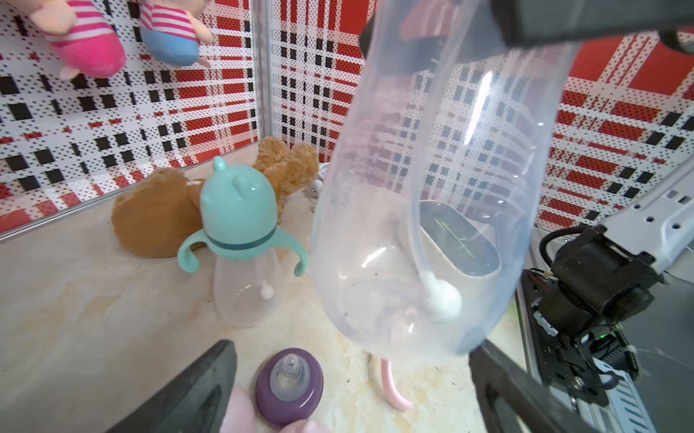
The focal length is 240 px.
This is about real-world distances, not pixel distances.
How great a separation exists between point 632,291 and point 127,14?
821mm

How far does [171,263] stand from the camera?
0.353 meters

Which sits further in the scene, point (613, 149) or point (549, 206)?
point (549, 206)

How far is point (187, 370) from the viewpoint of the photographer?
2.98 inches

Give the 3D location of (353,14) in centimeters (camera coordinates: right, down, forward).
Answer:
(0.7, -43.9, 57.2)

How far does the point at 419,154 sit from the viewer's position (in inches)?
2.74

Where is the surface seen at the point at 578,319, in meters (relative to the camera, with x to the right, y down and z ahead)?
(0.292, 0.127, 0.312)

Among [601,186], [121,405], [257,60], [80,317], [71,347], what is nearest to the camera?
[121,405]

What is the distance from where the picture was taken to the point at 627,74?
43.9cm

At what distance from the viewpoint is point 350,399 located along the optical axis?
251 mm

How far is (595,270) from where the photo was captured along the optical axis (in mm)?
279

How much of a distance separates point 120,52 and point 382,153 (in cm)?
48.6

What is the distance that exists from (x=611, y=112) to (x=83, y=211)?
3.178 ft

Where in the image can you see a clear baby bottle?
(413, 224)

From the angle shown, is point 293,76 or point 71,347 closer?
point 71,347

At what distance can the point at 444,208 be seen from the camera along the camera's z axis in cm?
7.3

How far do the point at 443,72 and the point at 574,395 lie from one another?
40.3 cm

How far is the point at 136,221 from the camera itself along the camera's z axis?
31.4cm
